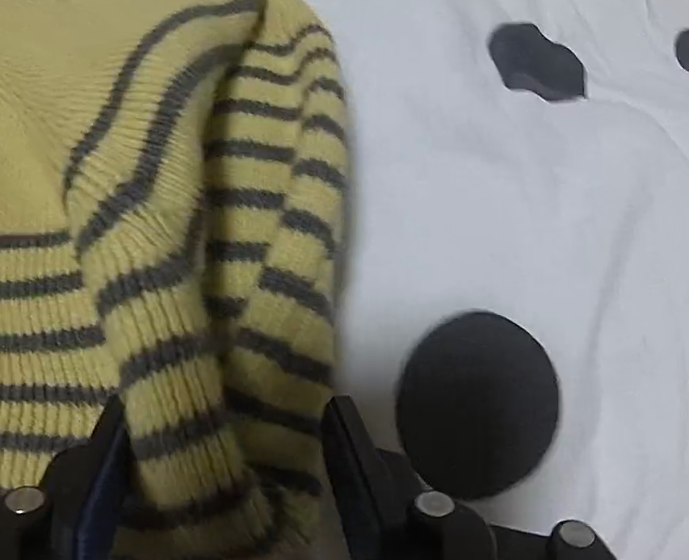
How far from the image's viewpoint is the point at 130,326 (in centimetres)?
10.3

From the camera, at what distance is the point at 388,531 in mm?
74

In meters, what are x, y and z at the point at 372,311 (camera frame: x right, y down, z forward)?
(0.010, 0.011, 0.173)

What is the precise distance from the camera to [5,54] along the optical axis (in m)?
0.155

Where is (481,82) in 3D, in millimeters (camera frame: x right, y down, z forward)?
(67, -89, 211)

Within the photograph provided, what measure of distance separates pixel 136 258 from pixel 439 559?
0.295 feet

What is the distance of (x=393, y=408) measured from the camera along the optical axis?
0.163m

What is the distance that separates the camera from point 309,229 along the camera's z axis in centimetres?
14.8

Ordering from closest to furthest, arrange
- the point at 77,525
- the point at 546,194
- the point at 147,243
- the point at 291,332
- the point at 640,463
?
the point at 77,525 < the point at 147,243 < the point at 291,332 < the point at 640,463 < the point at 546,194

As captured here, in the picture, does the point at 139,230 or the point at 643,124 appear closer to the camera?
the point at 139,230

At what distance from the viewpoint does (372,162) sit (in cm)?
19.4

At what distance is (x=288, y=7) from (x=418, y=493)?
0.195 meters

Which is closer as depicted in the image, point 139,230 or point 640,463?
point 139,230

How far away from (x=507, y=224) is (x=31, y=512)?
17.8cm

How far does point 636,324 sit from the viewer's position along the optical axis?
6.83 inches

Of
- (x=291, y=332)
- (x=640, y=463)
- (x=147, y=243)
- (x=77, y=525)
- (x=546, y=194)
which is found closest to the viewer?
(x=77, y=525)

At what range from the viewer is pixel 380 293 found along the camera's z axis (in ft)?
0.575

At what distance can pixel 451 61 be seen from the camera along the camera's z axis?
215 mm

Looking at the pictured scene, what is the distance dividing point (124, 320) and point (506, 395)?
0.417 ft

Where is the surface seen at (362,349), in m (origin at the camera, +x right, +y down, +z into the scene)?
(0.006, 0.023, 0.169)

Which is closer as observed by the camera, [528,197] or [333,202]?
[333,202]

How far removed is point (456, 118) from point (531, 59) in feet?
0.210

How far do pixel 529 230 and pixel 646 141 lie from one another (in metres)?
0.093
